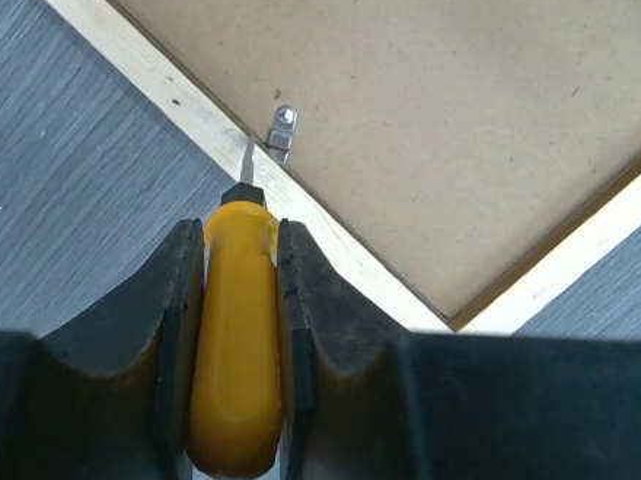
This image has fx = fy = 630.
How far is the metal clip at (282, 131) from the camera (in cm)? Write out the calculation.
Physical span ≈ 2.0 cm
Endpoints: (274, 157), (291, 106)
Apparent span = √((291 - 274)² + (157 - 106)²) = 54 px
Distance = focal length × physical span / apparent span = 630 × 2.0 / 54 = 23.3 cm
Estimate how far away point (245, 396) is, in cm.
9.2
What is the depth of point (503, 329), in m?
0.24
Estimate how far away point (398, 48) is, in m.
0.22
